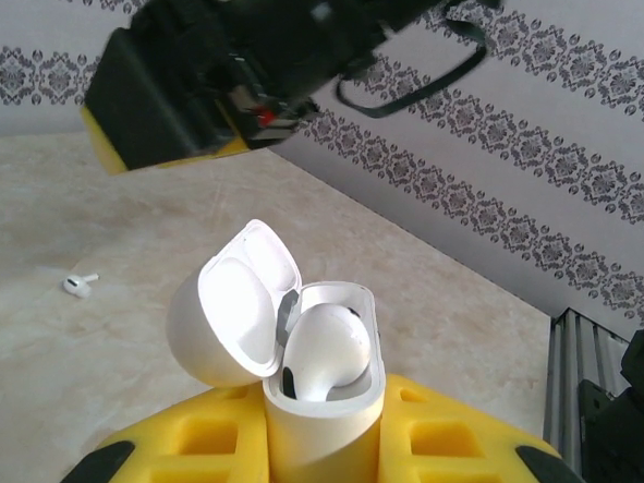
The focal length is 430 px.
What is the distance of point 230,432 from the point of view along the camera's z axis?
0.228 feet

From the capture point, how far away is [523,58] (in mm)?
662

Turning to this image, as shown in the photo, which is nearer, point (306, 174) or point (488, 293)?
point (488, 293)

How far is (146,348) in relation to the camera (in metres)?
0.346

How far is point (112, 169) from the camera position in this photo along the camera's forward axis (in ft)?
0.643

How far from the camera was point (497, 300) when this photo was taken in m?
0.655

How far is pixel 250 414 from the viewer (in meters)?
0.071

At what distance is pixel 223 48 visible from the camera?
16.6 cm

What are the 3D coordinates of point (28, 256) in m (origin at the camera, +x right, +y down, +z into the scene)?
(-0.263, 0.014, 0.381)

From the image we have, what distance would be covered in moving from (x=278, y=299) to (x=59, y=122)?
0.643 m

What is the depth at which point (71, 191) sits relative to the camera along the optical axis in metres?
0.489

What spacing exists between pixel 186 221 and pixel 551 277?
599 millimetres

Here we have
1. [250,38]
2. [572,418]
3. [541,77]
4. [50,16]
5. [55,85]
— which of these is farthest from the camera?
[541,77]

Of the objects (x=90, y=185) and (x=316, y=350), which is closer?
(x=316, y=350)

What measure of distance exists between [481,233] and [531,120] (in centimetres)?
20.5

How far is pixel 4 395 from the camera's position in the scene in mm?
274

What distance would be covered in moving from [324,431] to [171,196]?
0.538 meters

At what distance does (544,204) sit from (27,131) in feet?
2.548

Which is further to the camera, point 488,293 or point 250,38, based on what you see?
point 488,293

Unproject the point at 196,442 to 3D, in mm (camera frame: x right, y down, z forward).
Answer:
(-21, 33, 70)

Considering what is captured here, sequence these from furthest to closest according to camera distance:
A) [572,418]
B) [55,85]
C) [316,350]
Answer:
1. [55,85]
2. [572,418]
3. [316,350]

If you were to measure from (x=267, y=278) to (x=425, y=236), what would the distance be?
748 millimetres

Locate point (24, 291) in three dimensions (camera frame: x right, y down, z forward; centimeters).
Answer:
(-24.4, 4.1, 34.8)
